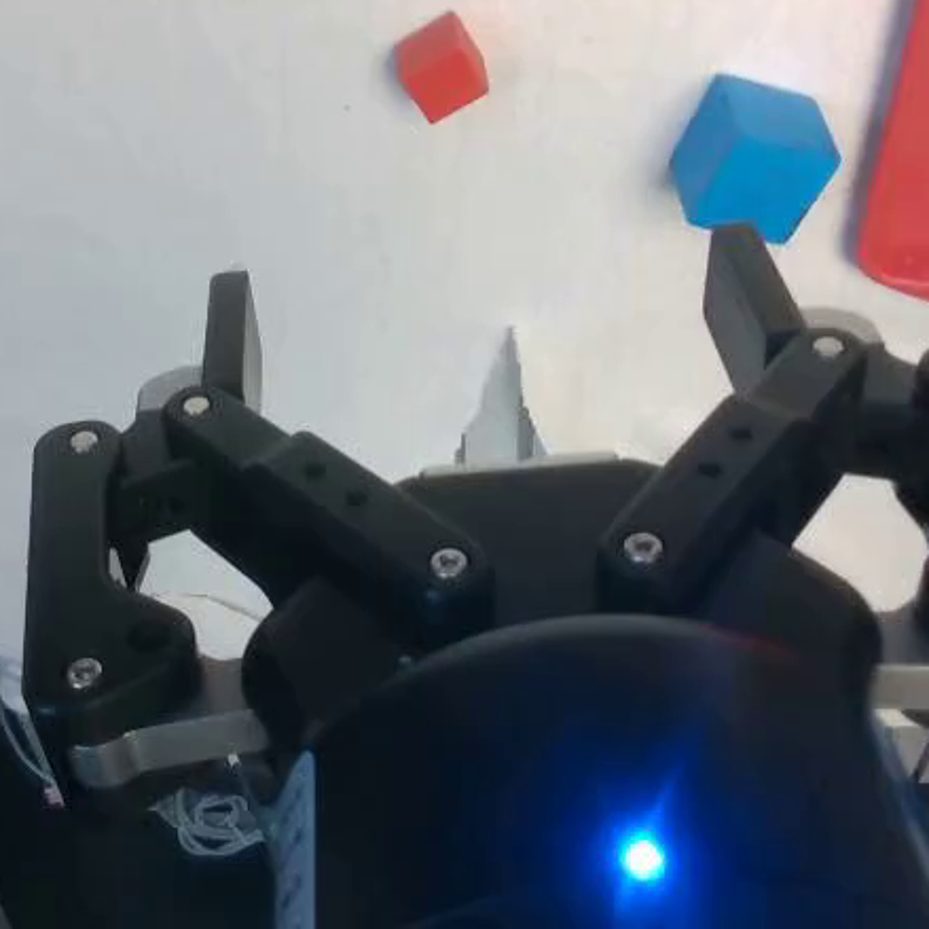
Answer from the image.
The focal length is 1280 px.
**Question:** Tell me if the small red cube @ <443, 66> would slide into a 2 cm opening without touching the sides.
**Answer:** No

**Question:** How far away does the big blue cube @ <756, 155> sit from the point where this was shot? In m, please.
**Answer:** 0.550 m

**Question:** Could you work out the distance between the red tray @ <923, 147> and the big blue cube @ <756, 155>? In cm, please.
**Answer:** 10.9 cm

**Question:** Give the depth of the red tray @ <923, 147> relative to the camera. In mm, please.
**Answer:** 602 mm

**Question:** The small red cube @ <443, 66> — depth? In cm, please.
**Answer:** 54.9 cm

